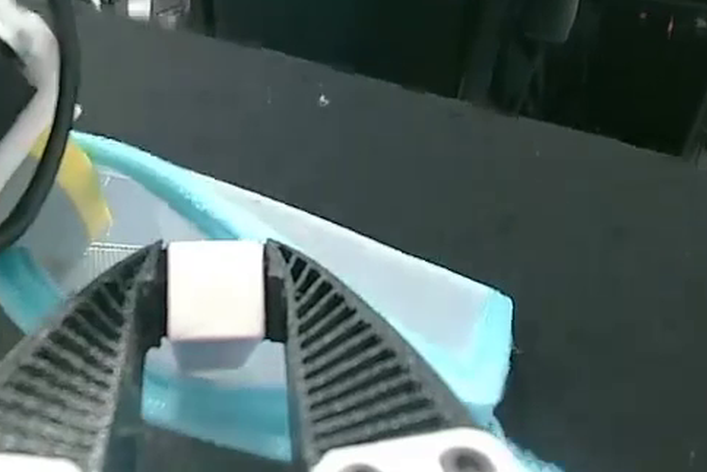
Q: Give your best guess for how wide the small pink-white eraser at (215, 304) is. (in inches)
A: 0.7 inches.
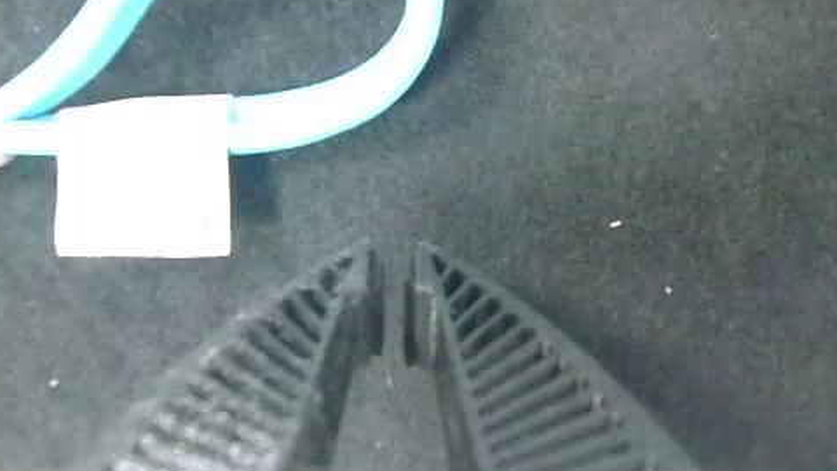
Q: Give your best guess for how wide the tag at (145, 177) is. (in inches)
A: 1.2 inches.
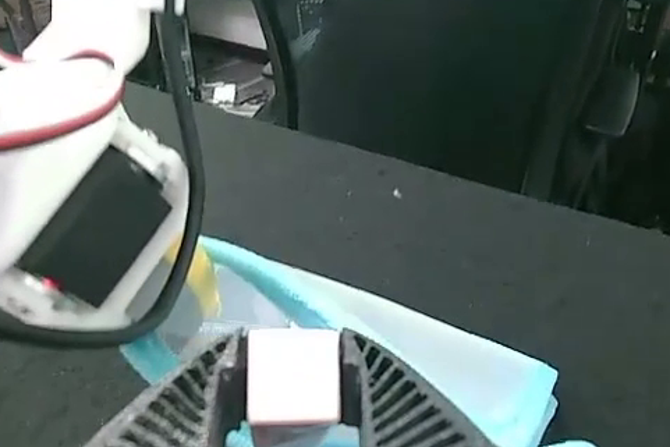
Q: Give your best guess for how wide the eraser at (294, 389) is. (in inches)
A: 0.7 inches.
